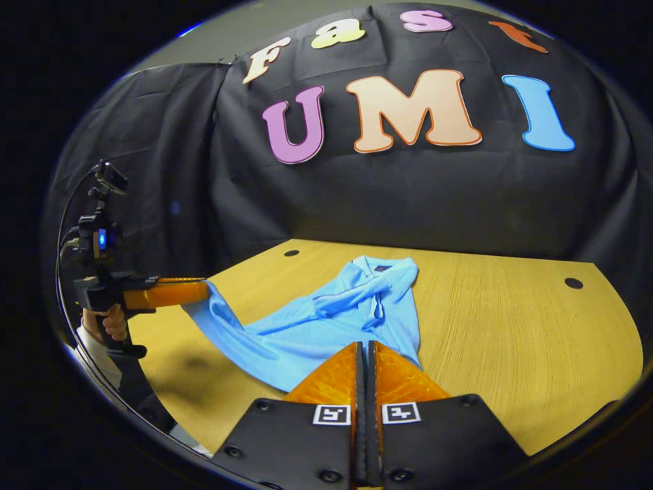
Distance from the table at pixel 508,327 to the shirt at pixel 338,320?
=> Best guess: 29.0 centimeters.
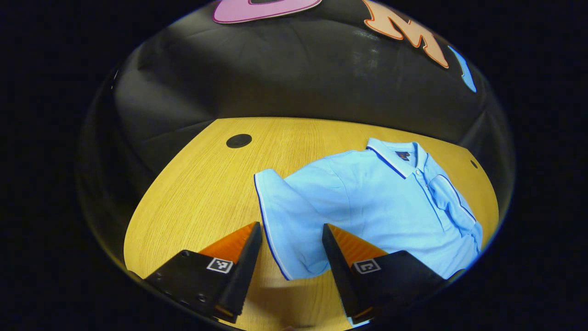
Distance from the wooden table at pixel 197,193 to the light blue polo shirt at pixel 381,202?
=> Best guess: 26.2 centimeters.
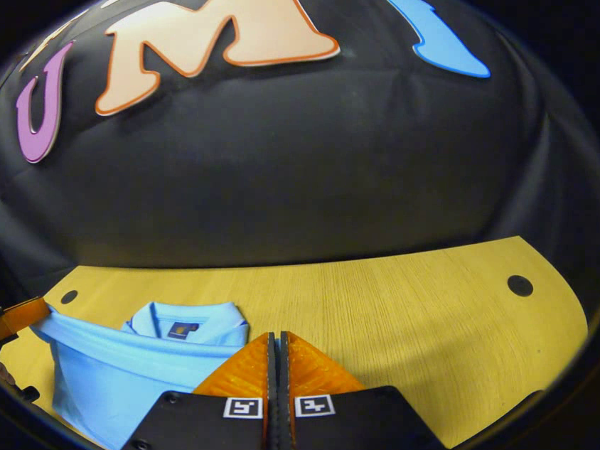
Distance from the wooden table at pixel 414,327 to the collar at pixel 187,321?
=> Best guess: 28.8 centimeters.
